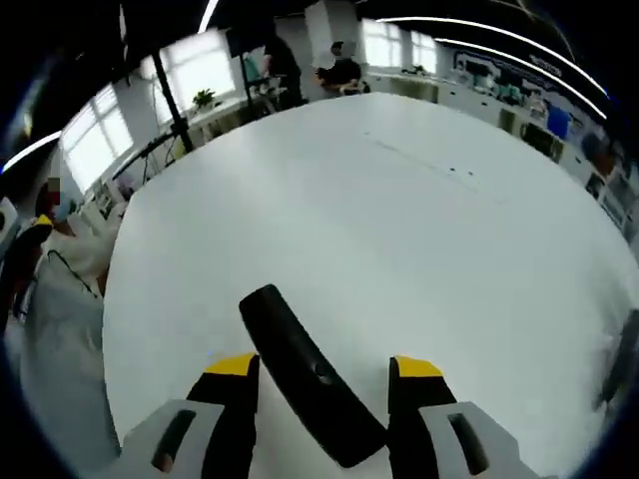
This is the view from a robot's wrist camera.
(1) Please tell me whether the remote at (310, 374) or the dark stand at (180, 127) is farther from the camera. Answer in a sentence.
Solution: Comparing how far the remote at (310, 374) and the dark stand at (180, 127) are from the camera, the farther is the dark stand.
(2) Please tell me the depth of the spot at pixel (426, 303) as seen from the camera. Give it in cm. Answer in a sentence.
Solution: Relative to the camera, the spot at pixel (426, 303) sits at a depth of 15.4 centimeters.
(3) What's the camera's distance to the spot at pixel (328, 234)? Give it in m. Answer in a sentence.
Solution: The distance between the lens and the spot at pixel (328, 234) is 0.218 meters.
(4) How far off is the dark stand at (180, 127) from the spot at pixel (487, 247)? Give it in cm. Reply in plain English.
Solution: Straight-line distance, the spot at pixel (487, 247) to the dark stand at (180, 127): 101.0 centimeters.
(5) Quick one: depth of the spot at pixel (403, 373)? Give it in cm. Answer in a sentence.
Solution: The spot at pixel (403, 373) is at a depth of 8.1 centimeters.
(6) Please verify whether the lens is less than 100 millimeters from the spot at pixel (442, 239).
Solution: No.
